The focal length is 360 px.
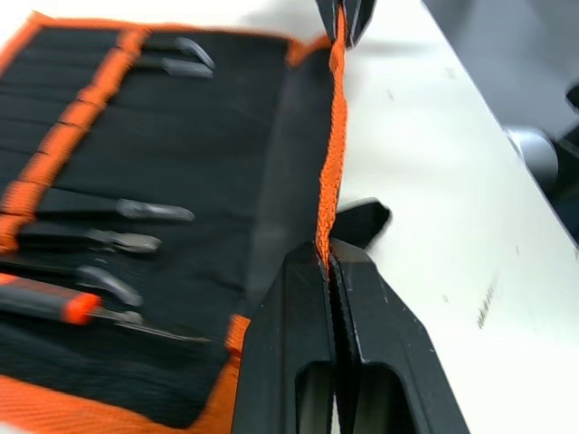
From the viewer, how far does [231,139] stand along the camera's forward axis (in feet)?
0.50

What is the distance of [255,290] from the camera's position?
0.11 m

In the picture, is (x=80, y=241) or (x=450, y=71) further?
(x=450, y=71)

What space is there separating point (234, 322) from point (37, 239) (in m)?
0.08

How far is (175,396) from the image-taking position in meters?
0.09

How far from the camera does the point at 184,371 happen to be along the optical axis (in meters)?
0.10

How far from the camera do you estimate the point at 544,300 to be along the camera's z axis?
11.2 cm

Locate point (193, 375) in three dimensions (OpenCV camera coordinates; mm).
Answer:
(-26, 44, 97)

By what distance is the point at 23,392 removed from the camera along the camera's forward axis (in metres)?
0.09

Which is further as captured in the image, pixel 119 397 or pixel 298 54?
pixel 298 54

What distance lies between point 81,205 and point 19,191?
2.8 cm

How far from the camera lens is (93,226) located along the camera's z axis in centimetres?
12.9

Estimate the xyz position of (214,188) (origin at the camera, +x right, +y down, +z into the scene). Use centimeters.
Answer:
(-2.8, -1.0, 13.6)

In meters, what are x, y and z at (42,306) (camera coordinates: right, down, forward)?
(-0.071, 0.026, 0.101)

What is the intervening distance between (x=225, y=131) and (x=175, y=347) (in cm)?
9.3

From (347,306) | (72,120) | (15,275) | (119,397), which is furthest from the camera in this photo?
(72,120)

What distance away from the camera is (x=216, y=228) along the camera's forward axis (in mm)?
126

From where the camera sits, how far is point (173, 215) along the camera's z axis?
5.07 inches

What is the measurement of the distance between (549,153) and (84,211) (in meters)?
0.39

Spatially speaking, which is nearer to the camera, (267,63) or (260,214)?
(260,214)

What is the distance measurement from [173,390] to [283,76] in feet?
0.50

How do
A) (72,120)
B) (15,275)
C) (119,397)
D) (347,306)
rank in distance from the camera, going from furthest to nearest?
(72,120), (15,275), (119,397), (347,306)

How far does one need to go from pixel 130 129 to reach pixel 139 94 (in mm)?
28
